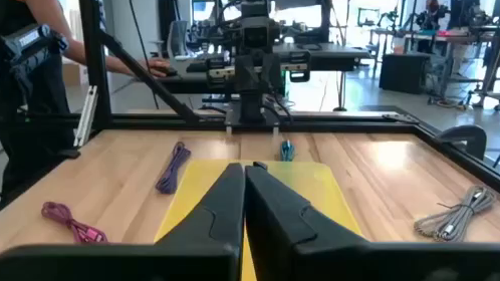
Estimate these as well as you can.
[INFO] the yellow tray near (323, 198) left/right of gripper: right
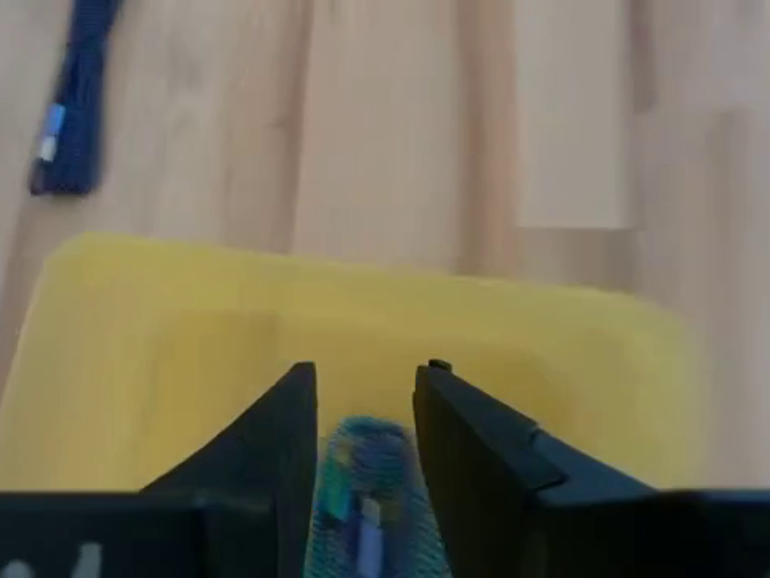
[INFO] the yellow tray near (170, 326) left/right of gripper: left
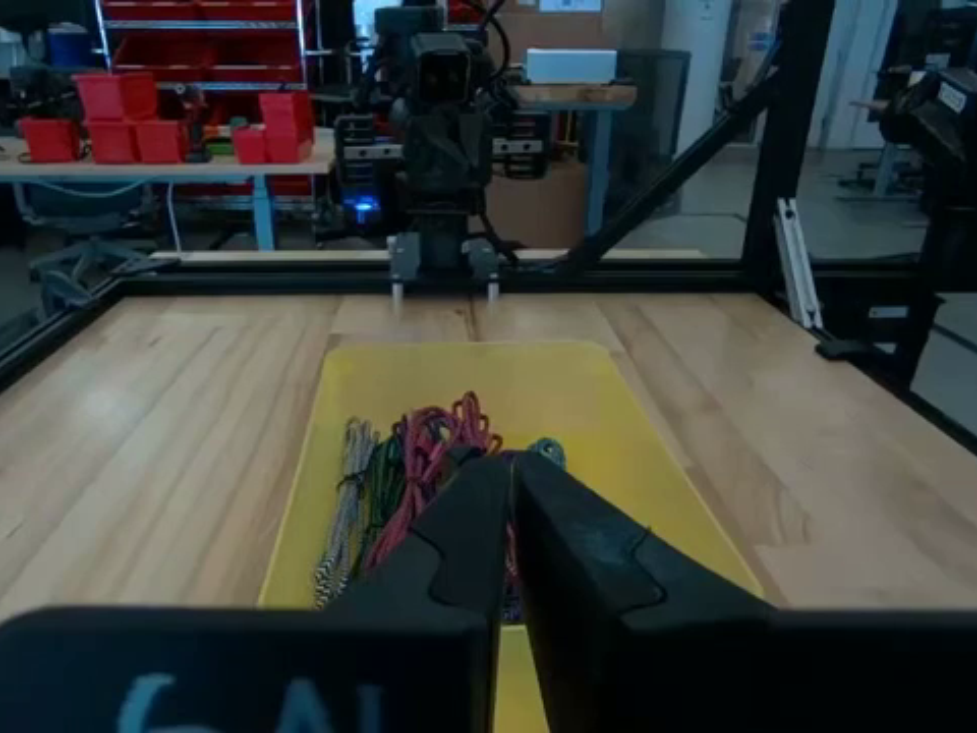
[INFO] the yellow tray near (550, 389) left/right of gripper: right
